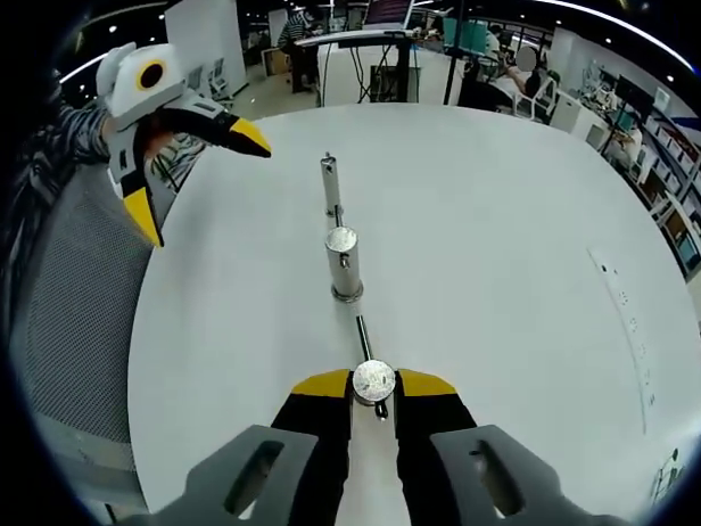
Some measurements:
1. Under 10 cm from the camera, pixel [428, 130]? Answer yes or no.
no
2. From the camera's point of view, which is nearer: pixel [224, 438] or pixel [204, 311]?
pixel [224, 438]
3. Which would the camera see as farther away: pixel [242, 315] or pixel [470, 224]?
pixel [470, 224]
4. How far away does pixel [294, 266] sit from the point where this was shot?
20.9 cm
